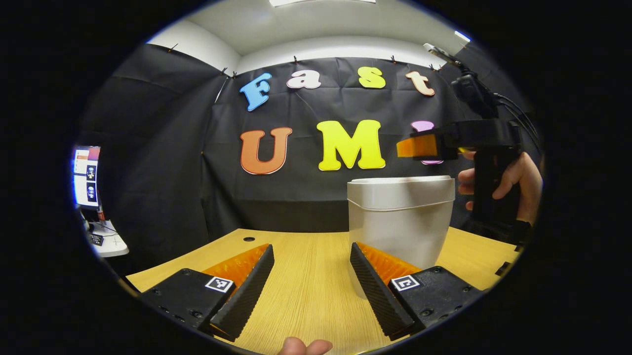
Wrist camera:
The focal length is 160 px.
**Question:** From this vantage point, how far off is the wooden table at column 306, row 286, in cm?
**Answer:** About 27.9 cm.

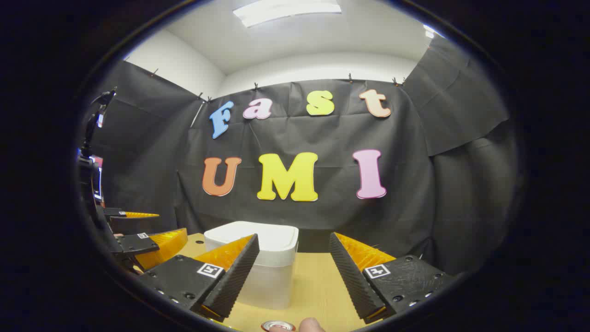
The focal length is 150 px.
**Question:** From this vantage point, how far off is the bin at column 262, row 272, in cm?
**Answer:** About 21.8 cm.

